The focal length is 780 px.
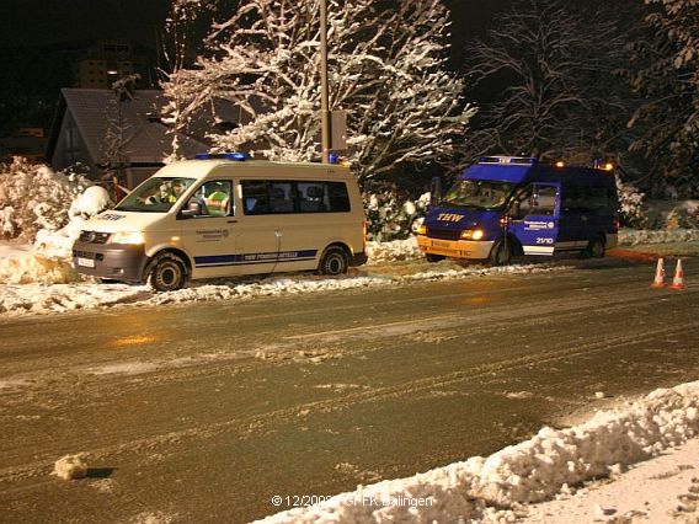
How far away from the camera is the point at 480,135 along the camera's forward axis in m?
34.6

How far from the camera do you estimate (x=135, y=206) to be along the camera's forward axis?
13.5 m

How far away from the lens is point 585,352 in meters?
9.30

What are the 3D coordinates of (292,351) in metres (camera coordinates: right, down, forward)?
(-0.66, 1.04, 9.06)

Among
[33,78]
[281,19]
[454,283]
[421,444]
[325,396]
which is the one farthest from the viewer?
[33,78]

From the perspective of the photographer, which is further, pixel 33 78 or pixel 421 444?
pixel 33 78

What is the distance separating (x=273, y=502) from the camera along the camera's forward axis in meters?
4.94

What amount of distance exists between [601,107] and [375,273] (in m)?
24.0

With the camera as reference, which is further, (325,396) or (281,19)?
(281,19)

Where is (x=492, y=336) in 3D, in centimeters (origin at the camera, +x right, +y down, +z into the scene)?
(187, 97, 1014)

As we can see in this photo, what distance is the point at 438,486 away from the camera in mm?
4732

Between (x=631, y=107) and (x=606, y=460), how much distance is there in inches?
1420

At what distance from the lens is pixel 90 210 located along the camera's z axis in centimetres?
1808

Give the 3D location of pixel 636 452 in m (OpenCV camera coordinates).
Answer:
(2.06, 1.37, 5.59)

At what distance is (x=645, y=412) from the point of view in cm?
622

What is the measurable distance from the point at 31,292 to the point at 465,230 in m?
9.13

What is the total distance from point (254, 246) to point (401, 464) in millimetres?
8712

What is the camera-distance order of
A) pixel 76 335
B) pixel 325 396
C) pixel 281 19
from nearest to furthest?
pixel 325 396 → pixel 76 335 → pixel 281 19

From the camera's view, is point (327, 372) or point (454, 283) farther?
point (454, 283)

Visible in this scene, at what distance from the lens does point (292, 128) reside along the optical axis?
78.6ft

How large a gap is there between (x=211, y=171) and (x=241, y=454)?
27.3 ft

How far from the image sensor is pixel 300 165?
48.6 feet

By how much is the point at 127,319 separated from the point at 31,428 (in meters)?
4.83
